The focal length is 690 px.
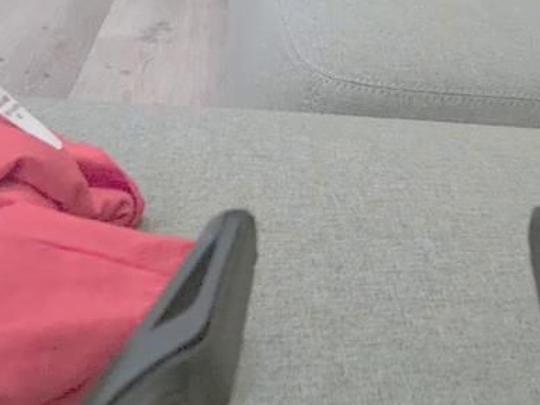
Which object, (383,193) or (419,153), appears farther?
(419,153)

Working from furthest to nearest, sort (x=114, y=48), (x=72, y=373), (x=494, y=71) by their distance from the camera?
1. (x=114, y=48)
2. (x=494, y=71)
3. (x=72, y=373)

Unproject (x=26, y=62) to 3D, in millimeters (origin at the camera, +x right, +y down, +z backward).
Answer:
(-443, -260, -1350)

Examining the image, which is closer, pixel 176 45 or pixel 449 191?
pixel 449 191

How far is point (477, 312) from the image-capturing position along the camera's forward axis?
245 millimetres

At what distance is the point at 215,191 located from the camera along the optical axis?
31.0cm

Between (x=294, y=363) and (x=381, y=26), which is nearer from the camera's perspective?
(x=294, y=363)

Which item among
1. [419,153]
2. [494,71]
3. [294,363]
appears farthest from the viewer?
[494,71]

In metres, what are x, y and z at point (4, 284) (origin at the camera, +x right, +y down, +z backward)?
(-0.064, 0.020, -0.184)

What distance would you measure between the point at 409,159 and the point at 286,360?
166 millimetres

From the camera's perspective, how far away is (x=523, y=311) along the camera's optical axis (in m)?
0.246

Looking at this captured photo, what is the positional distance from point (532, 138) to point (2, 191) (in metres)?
0.302

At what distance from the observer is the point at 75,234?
203mm

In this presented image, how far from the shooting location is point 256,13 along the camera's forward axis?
2.545ft

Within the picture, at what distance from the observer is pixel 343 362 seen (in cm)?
22.3

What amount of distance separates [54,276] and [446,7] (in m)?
0.569

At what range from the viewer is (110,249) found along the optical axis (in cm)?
20.2

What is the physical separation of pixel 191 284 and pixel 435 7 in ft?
2.069

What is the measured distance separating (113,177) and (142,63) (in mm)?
1166

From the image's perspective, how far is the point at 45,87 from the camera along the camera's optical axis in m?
1.265

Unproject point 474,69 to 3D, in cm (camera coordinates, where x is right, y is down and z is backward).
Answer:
(18.0, -11.8, -58.5)

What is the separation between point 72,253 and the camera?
19.7 cm

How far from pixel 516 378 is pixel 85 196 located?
0.155 metres
